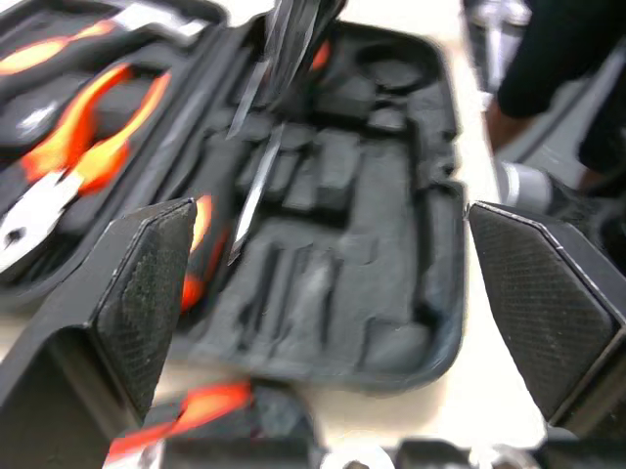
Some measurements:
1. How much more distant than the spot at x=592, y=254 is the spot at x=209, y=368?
Around 93 mm.
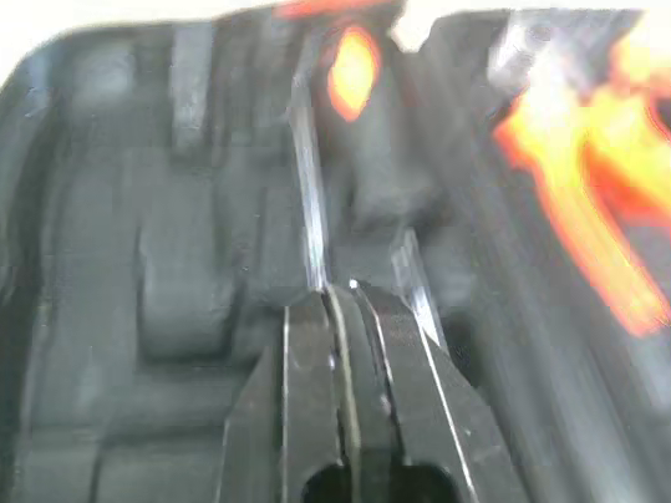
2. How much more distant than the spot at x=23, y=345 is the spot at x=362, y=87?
Around 52 mm.
